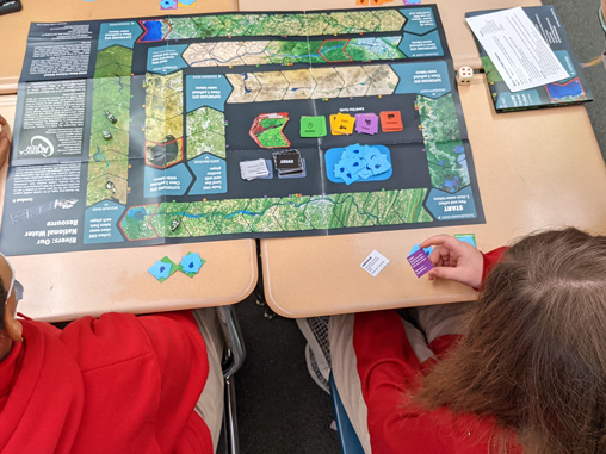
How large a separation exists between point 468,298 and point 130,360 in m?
0.66

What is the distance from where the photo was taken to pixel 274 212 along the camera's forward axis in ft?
4.04

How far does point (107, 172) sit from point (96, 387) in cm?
52

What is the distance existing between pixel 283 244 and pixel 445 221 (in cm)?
35

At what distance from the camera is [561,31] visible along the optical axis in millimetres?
1478

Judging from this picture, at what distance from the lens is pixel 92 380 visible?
0.93 meters

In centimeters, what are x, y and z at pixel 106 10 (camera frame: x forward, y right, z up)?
(151, -50, 55)

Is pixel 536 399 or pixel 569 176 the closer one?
pixel 536 399

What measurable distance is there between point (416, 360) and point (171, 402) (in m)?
0.51

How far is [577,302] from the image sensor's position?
29.1 inches

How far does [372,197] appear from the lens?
49.4 inches

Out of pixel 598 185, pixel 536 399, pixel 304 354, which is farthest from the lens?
pixel 304 354

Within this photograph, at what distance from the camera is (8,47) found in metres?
1.45

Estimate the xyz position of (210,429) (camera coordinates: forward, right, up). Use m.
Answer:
(1.17, -0.19, -0.42)

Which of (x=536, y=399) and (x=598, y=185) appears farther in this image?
(x=598, y=185)

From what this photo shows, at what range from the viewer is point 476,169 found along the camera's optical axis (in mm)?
1298

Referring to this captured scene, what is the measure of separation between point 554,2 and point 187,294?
87.7 inches

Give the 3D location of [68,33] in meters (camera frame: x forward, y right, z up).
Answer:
(1.47, -0.58, 0.48)

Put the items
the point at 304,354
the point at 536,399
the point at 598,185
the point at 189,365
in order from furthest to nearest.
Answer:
the point at 304,354
the point at 598,185
the point at 189,365
the point at 536,399

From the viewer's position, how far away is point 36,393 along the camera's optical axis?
33.1 inches

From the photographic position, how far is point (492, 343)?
0.83 m

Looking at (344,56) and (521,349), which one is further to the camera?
(344,56)

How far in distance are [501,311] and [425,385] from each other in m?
0.23
